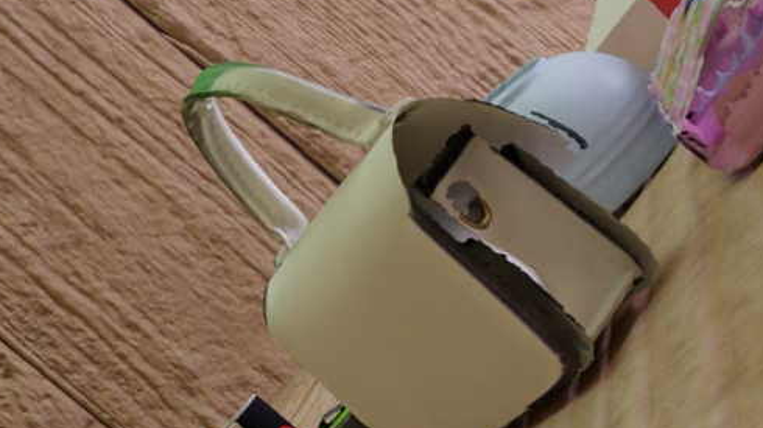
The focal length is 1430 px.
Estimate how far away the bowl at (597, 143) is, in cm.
76.5
